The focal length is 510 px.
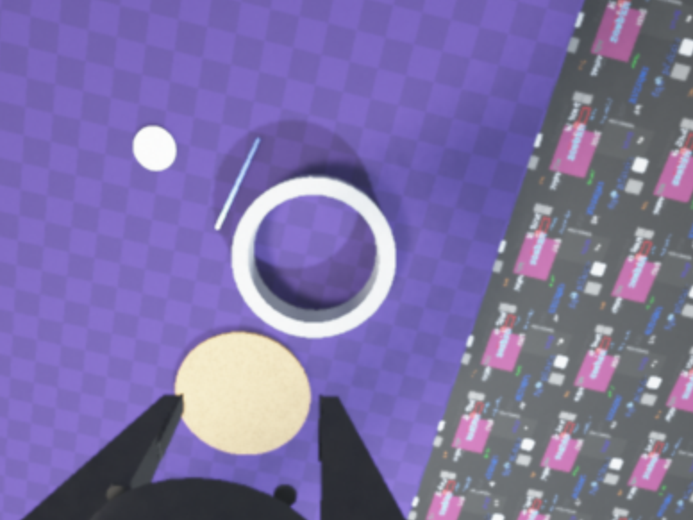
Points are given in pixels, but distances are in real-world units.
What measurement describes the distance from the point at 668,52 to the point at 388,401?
39.24 inches

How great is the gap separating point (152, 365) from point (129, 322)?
0.03 metres

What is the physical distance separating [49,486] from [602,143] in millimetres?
1066

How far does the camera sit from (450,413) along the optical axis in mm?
1170

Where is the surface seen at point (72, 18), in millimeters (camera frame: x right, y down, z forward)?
(-151, -132, 281)

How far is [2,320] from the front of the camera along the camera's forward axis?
319 millimetres

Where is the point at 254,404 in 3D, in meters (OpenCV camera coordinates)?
(-0.061, 0.097, 0.333)

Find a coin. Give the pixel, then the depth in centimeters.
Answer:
(154, 149), 29.6 centimeters

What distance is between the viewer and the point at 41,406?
0.33 meters

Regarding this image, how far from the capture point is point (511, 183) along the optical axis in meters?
0.31

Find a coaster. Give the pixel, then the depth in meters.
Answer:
[243,392], 0.330 meters

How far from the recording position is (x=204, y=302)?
320mm

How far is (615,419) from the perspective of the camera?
3.880 feet

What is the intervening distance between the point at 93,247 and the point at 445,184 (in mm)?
218

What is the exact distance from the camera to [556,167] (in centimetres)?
104.9

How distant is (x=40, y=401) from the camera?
1.091ft
